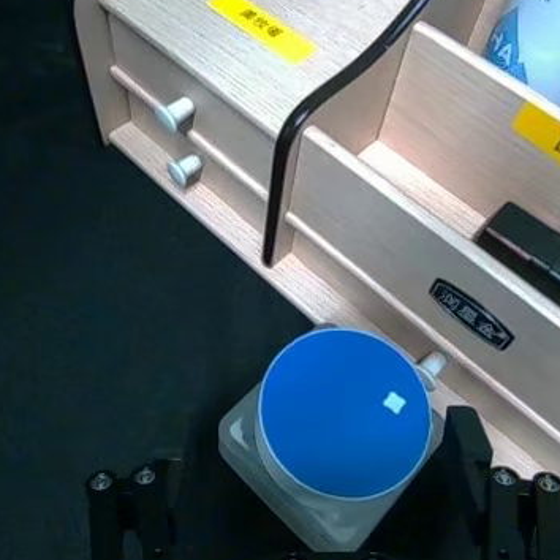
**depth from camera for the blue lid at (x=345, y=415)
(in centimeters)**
18.9 cm

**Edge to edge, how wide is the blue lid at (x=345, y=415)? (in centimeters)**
5.2 cm

